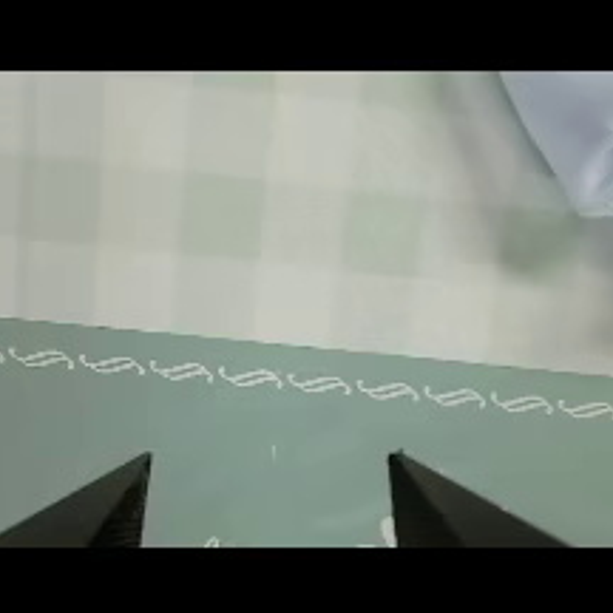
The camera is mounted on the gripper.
The spot at pixel column 500, row 100 — depth? 33.2 cm
How far is it from the spot at pixel column 478, row 95 over to the spot at pixel column 376, row 506? 21.9 cm
Estimate the camera's range to the spot at pixel column 441, row 239. 33.8 cm
How far apart are the spot at pixel column 441, row 239 and the spot at pixel column 461, row 245 in real space, point to point? 1.1 cm
Does the spot at pixel column 478, row 95 fall at a range of less than 60 cm from the camera? yes
How far is the spot at pixel column 517, row 211 from where the picture was taken? 33.9 cm
please estimate depth for the spot at pixel column 376, row 506 35.7 cm
So how far away from us is the spot at pixel column 546, row 248 in this picture? 34.3 cm
